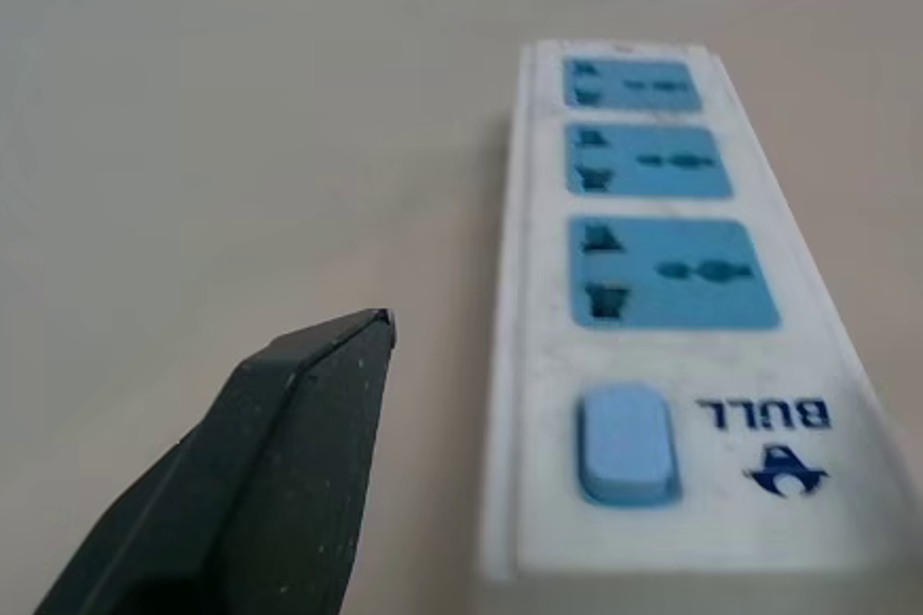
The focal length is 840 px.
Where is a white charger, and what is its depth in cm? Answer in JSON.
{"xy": [708, 537], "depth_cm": 9.4}
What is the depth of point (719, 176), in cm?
16.6
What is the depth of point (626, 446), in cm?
10.1
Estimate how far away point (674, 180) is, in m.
0.163
